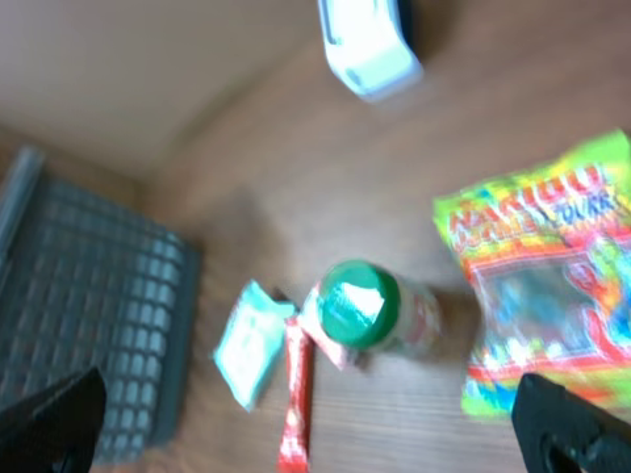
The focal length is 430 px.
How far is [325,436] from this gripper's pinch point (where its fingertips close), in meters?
0.350

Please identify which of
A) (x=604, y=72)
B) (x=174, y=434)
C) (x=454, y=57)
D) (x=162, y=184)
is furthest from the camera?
(x=162, y=184)

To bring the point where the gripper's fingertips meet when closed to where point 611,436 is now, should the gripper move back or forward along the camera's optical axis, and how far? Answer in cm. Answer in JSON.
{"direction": "back", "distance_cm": 2.9}

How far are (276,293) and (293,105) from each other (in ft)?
0.950

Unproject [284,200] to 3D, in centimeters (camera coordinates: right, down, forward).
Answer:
(-4.2, -4.9, 58.1)

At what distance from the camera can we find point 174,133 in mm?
908

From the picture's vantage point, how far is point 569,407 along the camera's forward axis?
7.6cm

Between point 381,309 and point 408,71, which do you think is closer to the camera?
point 381,309

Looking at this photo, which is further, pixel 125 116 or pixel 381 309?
pixel 125 116

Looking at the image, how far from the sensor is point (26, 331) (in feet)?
1.607

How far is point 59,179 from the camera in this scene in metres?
0.563

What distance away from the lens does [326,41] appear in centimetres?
49.7

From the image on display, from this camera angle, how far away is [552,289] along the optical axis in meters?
0.271

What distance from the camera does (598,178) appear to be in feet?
0.917

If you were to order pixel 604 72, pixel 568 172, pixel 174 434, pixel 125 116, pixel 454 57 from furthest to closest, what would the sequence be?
pixel 125 116 → pixel 174 434 → pixel 454 57 → pixel 604 72 → pixel 568 172

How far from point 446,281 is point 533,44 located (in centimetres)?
22.3

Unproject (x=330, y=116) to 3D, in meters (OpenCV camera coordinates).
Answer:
(0.020, -0.159, 0.563)

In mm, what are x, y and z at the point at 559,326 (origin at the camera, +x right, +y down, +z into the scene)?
(149, 55, 262)

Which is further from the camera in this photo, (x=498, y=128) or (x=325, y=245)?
(x=325, y=245)

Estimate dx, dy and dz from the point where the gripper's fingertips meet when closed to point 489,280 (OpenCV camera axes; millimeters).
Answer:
(122, -4, 201)

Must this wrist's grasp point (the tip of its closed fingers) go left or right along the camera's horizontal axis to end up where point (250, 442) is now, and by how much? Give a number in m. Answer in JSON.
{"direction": "left", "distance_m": 0.072}

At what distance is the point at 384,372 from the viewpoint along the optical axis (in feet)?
1.252

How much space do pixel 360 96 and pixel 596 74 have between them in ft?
0.859

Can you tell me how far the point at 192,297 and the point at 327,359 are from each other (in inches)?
12.65

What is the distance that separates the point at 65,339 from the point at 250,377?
243 millimetres

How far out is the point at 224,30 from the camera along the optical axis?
650 millimetres

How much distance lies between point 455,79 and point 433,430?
326mm
